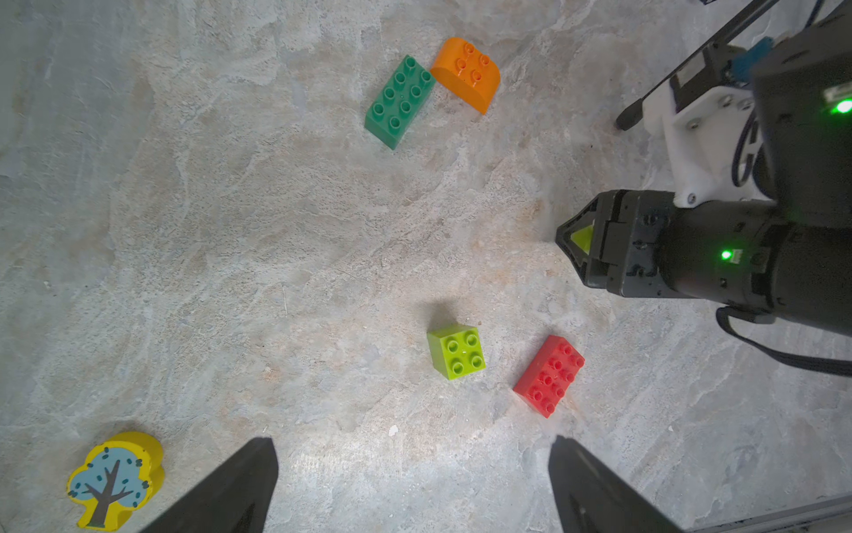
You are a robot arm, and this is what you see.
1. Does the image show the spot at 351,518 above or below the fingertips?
below
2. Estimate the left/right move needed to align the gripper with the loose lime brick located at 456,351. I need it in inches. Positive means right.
1.2
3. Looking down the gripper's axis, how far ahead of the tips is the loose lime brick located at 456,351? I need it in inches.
4.5
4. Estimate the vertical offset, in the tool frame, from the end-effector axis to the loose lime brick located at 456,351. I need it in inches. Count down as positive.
2.2
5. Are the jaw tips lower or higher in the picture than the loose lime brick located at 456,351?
lower
